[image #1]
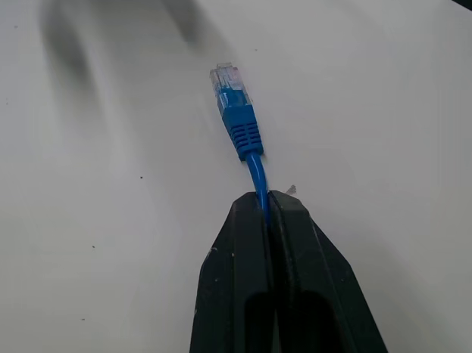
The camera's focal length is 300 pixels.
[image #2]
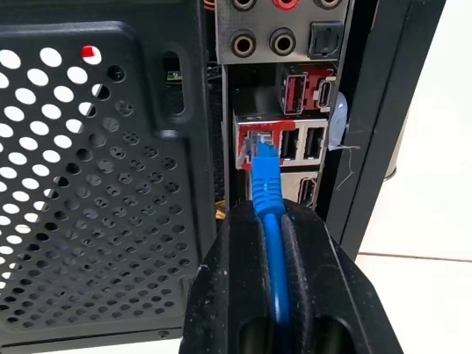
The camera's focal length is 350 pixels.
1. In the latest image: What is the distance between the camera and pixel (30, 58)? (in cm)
about 9.1 cm
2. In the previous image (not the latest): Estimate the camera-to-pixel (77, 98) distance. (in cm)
about 13.4 cm
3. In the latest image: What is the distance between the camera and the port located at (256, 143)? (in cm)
about 11.3 cm
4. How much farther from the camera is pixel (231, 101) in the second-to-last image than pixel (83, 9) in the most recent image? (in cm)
3.0 cm
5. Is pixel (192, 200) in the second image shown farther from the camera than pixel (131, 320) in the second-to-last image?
yes
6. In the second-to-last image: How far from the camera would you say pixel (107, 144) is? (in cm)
about 12.1 cm
